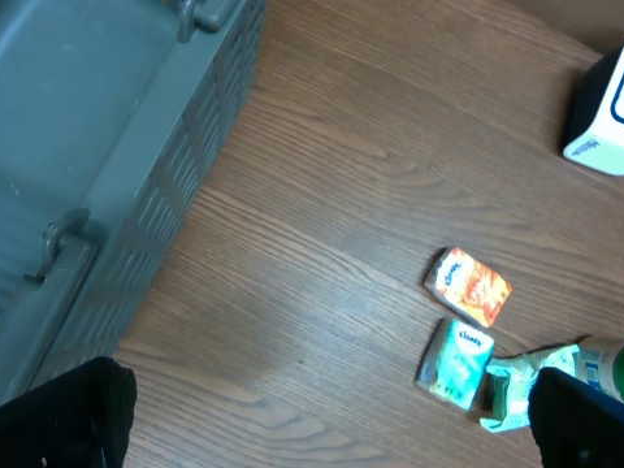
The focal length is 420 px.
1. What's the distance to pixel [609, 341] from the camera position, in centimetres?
approx. 41.9cm
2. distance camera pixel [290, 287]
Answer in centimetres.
approx. 42.4cm
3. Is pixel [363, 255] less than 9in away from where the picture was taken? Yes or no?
no
